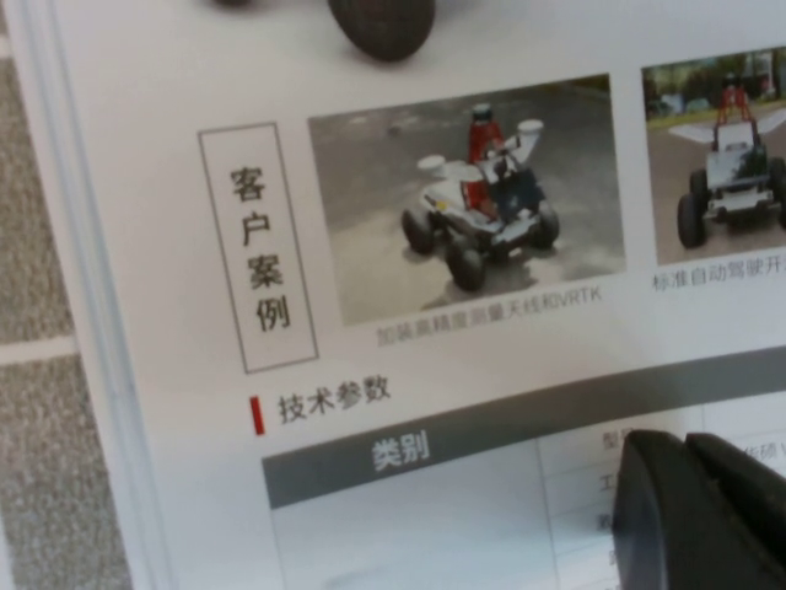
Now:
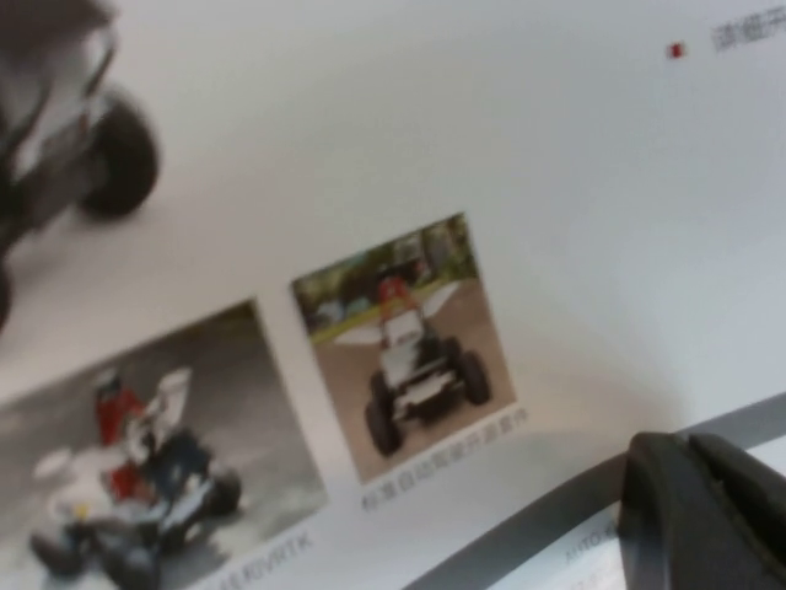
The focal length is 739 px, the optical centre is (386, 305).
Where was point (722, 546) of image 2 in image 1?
on the gripper
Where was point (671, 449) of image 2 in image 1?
on the gripper
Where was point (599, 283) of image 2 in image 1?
out of view
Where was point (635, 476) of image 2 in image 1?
on the gripper
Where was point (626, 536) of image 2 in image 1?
on the gripper
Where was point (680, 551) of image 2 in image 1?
on the gripper
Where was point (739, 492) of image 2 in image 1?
on the gripper
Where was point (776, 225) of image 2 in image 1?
out of view
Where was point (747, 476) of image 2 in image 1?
on the gripper
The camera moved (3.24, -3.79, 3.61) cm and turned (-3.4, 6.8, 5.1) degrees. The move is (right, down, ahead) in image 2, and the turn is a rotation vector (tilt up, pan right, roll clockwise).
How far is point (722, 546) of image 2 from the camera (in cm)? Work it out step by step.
Same point in image 1: it moves with the camera, so can't triangulate
Depth ≈ 8.0 cm
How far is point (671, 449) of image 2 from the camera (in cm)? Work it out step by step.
Same point in image 1: it moves with the camera, so can't triangulate
Depth ≈ 10.4 cm
